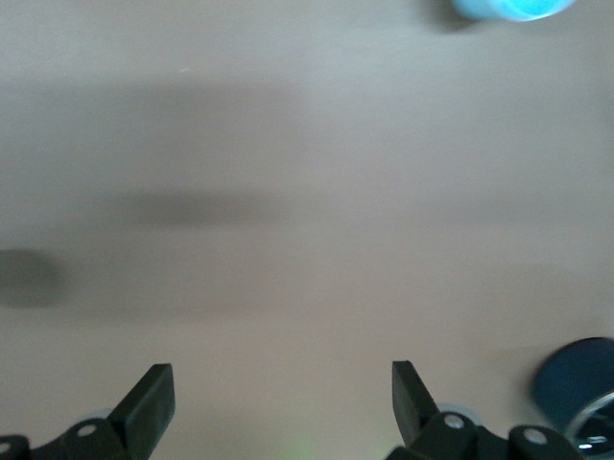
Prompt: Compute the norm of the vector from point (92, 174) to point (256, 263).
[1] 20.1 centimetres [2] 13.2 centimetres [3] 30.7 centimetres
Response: [1] 20.1 centimetres

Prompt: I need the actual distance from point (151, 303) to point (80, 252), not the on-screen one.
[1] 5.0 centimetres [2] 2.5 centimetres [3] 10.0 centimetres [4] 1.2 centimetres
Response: [3] 10.0 centimetres

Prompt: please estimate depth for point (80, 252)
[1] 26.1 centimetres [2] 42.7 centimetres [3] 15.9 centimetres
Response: [2] 42.7 centimetres

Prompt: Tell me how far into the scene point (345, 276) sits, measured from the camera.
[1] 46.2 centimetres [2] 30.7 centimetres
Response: [1] 46.2 centimetres

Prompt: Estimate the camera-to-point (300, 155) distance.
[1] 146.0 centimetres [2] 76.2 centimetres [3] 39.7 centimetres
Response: [3] 39.7 centimetres

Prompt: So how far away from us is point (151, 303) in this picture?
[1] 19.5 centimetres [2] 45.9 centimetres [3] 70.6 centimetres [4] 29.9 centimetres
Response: [2] 45.9 centimetres

